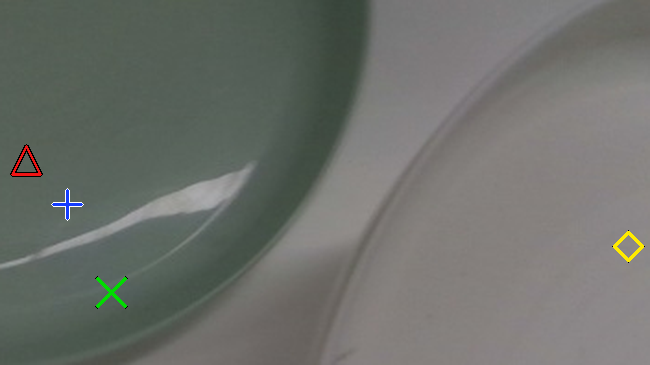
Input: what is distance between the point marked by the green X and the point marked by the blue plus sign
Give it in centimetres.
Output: 2.5 centimetres
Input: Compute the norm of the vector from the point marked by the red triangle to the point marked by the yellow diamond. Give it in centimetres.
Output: 14.4 centimetres
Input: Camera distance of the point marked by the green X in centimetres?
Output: 20.8 centimetres
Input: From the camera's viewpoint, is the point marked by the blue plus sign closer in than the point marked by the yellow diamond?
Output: no
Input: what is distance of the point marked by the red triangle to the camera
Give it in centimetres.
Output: 21.0 centimetres
